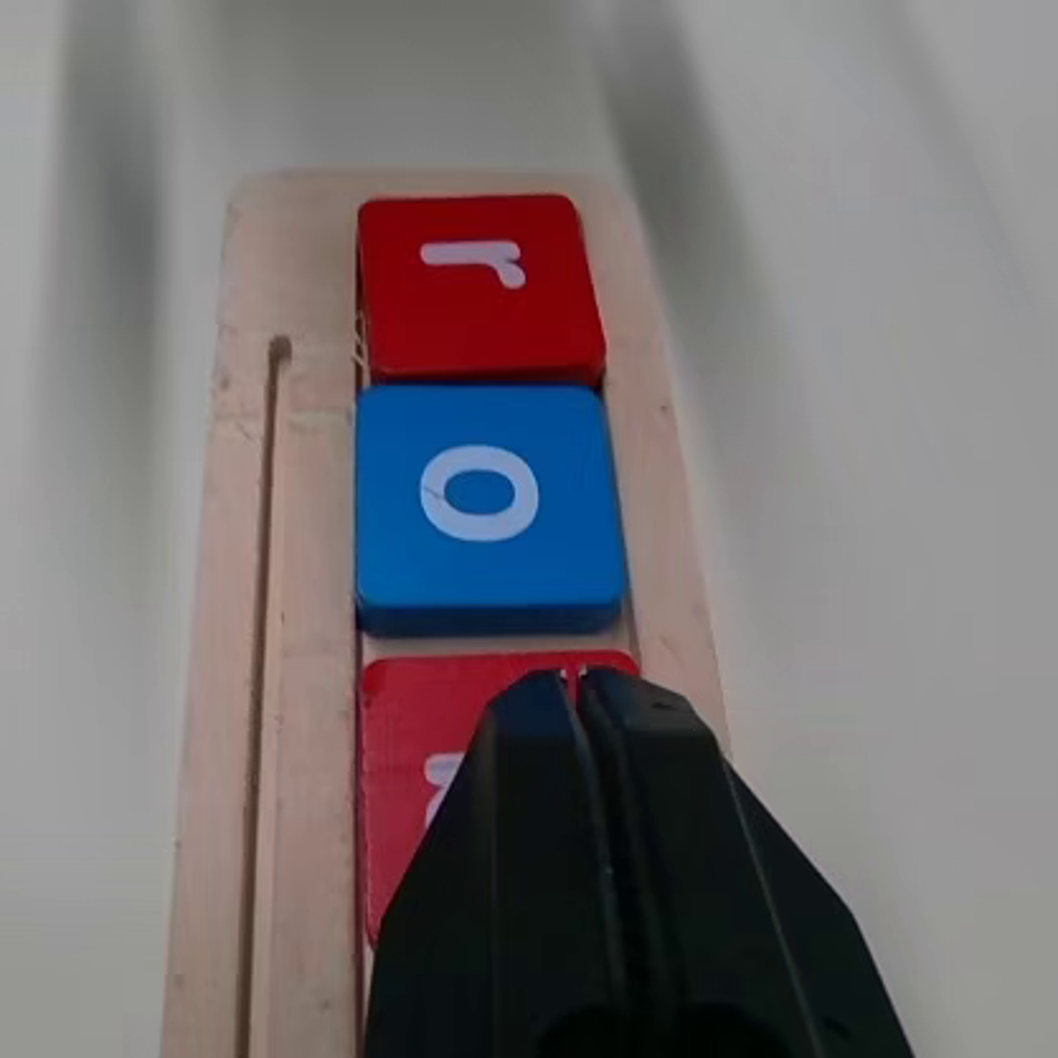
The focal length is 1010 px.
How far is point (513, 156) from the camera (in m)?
0.162
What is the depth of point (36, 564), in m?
0.129
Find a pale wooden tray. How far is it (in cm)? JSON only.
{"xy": [260, 1041], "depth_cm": 10.1}
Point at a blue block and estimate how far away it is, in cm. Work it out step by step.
Pixel: (490, 526)
Endpoints: (356, 511), (617, 511)
Size in the image = 617 - 356 = 261 px
Real size: about 3.2 cm
Distance from the camera = focal length * real size / size in the image = 1010 * 3.2 / 261 = 12.4 cm
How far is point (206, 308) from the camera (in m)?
0.146
